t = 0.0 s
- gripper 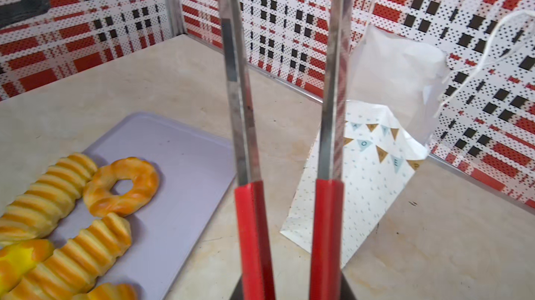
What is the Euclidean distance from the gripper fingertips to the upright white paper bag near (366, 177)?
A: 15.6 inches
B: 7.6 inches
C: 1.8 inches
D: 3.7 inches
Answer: B
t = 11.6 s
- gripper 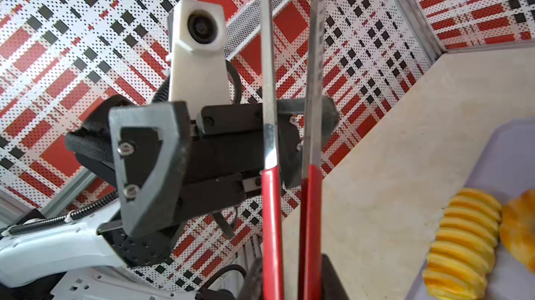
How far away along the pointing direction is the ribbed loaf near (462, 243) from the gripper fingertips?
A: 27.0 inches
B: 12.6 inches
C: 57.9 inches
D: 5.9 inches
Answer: D
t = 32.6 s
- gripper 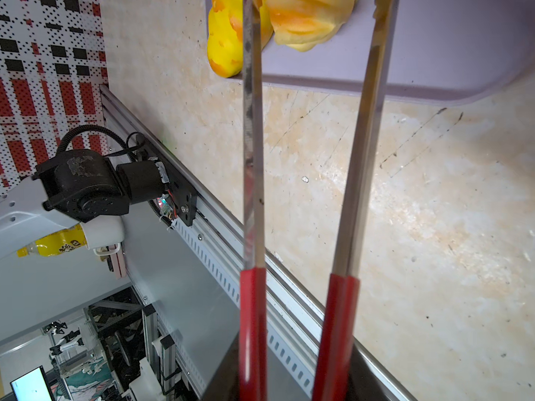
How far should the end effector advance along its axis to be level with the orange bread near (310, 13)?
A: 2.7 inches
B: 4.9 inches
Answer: B
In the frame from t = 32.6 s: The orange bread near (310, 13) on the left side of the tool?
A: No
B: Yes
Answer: A
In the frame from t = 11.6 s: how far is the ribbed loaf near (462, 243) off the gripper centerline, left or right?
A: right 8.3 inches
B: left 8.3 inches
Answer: A
